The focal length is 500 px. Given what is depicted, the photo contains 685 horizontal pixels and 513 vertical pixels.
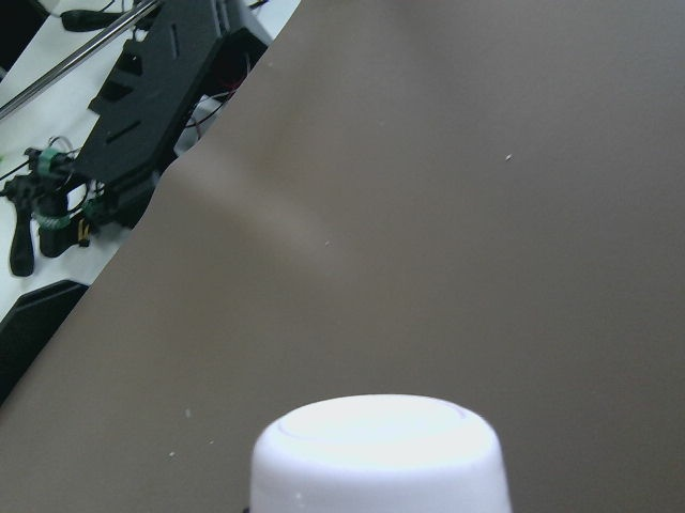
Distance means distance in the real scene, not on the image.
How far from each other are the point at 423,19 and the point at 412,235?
21.3 cm

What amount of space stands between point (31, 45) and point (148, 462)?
2.798 feet

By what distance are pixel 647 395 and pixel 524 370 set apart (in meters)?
0.07

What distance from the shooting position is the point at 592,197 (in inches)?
14.04

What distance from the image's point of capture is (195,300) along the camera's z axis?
478 millimetres

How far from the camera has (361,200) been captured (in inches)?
17.13

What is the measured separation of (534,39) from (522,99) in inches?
2.25

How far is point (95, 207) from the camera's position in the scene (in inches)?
23.87

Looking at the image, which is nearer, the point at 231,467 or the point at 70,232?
the point at 231,467

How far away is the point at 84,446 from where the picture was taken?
1.576 ft

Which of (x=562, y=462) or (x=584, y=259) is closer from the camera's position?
(x=562, y=462)

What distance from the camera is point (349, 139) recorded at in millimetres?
459

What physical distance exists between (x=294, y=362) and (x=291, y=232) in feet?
0.39

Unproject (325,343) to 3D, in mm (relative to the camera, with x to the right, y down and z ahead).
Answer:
(-14, 69, 408)

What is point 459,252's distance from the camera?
15.16 inches

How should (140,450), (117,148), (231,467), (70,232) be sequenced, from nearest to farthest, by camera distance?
1. (231,467)
2. (140,450)
3. (117,148)
4. (70,232)

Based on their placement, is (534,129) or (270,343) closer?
(534,129)

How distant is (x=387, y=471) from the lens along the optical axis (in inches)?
4.53

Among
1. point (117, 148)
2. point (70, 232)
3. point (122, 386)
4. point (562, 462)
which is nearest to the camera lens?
point (562, 462)

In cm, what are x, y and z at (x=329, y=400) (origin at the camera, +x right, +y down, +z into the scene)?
(-1.1, 11.1, 39.2)

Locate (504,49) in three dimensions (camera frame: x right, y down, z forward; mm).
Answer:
(137, -178, 420)

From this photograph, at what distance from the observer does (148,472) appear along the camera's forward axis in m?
0.44

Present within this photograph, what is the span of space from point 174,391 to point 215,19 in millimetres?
403
